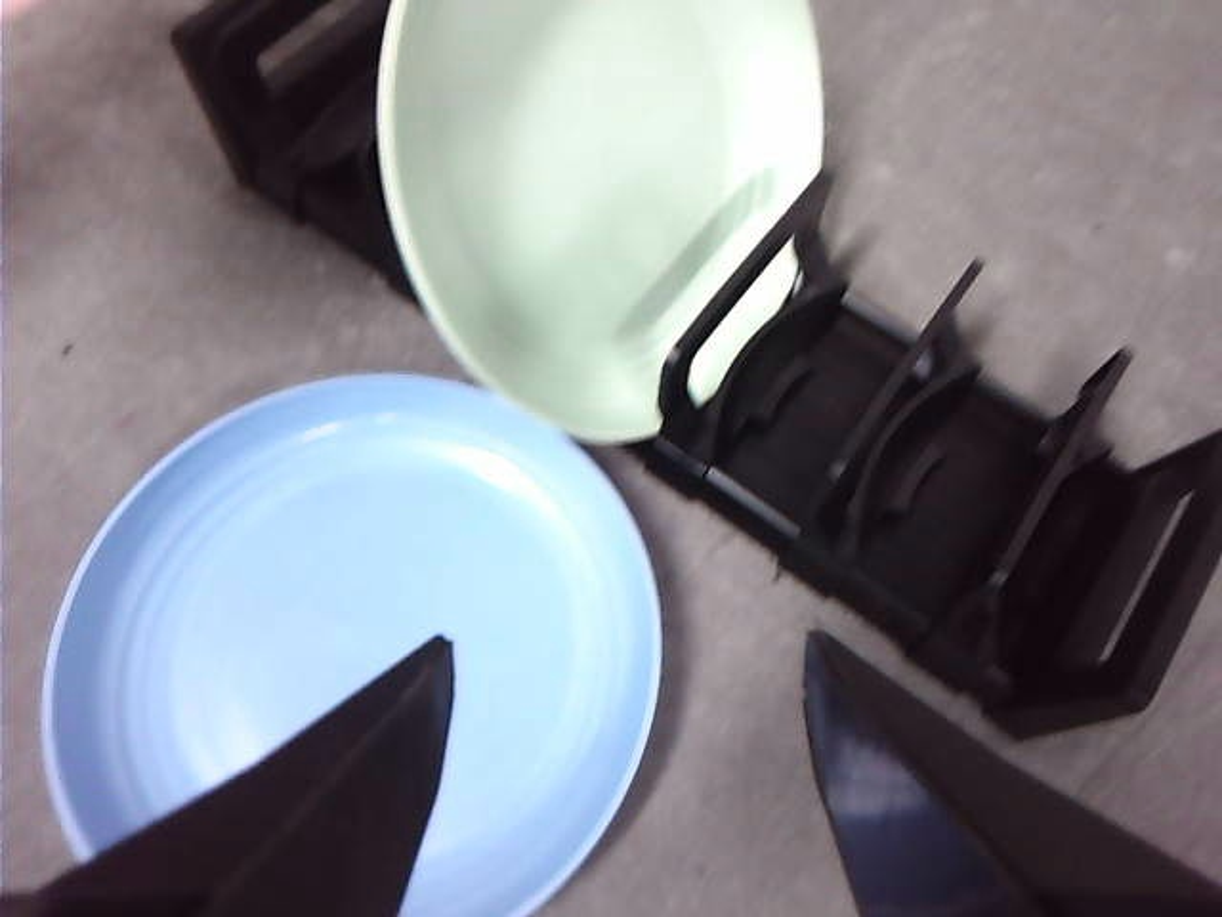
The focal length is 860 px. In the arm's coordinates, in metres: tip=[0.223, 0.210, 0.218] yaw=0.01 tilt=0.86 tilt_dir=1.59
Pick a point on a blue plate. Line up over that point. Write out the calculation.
Blue plate: at (354, 516)
Spot straight below the gripper: (622, 800)
Offset right in the picture ≈ -0.103 m
Offset up in the picture ≈ 0.099 m
Picture right, in the arm's axes = (cos(yaw), sin(yaw)) = (cos(0.01), sin(0.01)) = (1.000, 0.010)
Picture up, in the arm's axes = (-sin(yaw), cos(yaw)) = (-0.010, 1.000)
Move = offset right * picture right + offset up * picture up = -0.103 * (1.000, 0.010) + 0.099 * (-0.010, 1.000) = (-0.104, 0.098) m
New position = tip + move = (0.223, 0.210) + (-0.104, 0.098) = (0.119, 0.308) m
Length of the move = sqrt((-0.104)^2 + 0.098^2) = 0.143 m
Lined up before the move (within 0.02 m)? 0.143 >= 0.02, so no
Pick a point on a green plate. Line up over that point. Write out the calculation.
Green plate: at (592, 157)
Spot straight below the gripper: (622, 800)
Offset right in the picture ≈ -0.014 m
Offset up in the picture ≈ 0.209 m
Picture right, in the arm's axes = (cos(yaw), sin(yaw)) = (cos(0.01), sin(0.01)) = (1.000, 0.010)
Picture up, in the arm's axes = (-sin(yaw), cos(yaw)) = (-0.010, 1.000)
Move = offset right * picture right + offset up * picture up = -0.014 * (1.000, 0.010) + 0.209 * (-0.010, 1.000) = (-0.016, 0.209) m
New position = tip + move = (0.223, 0.210) + (-0.016, 0.209) = (0.207, 0.419) m
Length of the move = sqrt((-0.016)^2 + 0.209^2) = 0.210 m
Lined up before the move (within 0.02 m)? 0.210 >= 0.02, so no
